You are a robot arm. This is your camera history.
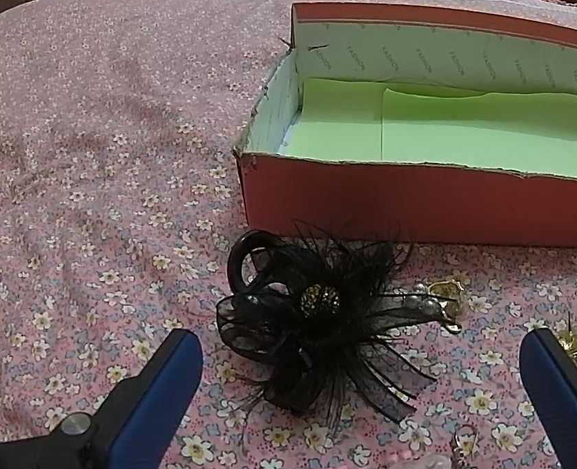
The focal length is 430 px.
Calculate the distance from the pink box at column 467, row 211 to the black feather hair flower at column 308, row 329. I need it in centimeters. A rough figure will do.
9
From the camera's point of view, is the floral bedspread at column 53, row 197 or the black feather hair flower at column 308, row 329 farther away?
floral bedspread
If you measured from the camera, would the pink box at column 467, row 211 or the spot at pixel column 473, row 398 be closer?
spot at pixel column 473, row 398
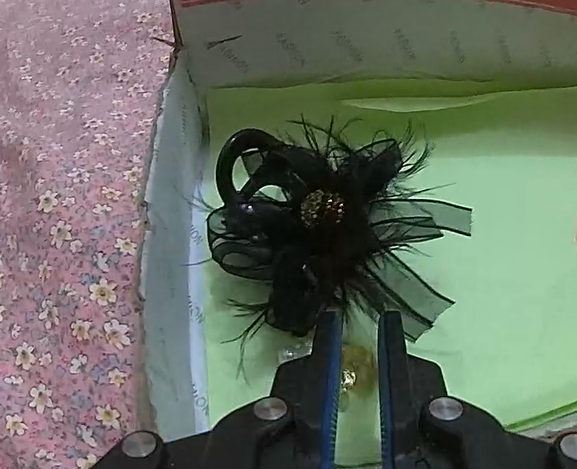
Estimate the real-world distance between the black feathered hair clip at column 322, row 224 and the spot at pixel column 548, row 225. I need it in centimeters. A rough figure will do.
11
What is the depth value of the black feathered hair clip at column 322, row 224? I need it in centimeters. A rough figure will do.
13
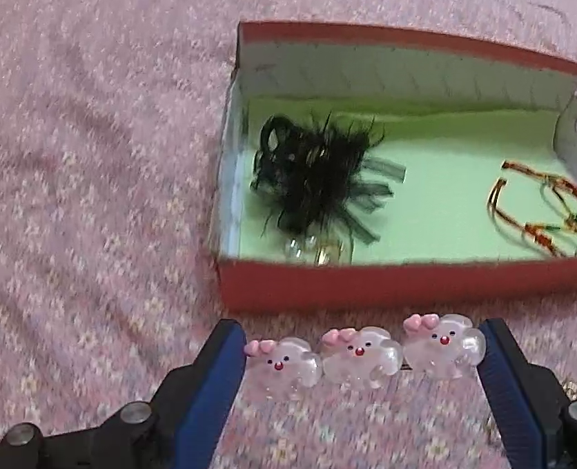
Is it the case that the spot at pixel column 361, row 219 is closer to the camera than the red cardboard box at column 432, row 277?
Nope.
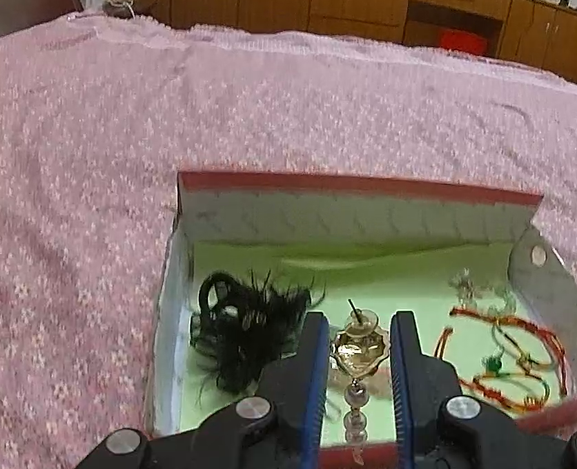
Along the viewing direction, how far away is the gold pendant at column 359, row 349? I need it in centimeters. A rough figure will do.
12
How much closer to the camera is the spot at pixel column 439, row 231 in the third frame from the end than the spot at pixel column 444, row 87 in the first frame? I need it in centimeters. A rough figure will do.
13
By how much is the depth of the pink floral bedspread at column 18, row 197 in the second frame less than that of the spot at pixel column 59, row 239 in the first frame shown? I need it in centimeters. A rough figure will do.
5
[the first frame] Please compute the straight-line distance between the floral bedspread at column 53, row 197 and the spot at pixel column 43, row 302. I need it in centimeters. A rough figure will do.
11
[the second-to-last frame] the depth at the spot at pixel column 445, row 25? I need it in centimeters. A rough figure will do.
46
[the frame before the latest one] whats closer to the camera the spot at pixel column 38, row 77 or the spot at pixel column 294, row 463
spot at pixel column 294, row 463
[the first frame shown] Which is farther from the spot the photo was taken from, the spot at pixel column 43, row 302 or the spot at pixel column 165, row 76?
spot at pixel column 165, row 76
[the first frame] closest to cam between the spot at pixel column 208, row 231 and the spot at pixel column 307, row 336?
spot at pixel column 307, row 336
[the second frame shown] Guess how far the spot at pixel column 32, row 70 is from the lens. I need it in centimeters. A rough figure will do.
28
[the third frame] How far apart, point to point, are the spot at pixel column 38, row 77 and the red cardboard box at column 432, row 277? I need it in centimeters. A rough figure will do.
44
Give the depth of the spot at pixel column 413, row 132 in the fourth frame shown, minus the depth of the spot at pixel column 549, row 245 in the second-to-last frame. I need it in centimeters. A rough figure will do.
29
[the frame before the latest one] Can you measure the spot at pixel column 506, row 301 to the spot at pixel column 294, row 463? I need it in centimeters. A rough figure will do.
15
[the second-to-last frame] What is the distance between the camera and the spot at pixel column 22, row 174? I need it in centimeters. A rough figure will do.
28
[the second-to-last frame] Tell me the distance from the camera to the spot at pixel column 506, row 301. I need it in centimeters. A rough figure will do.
22
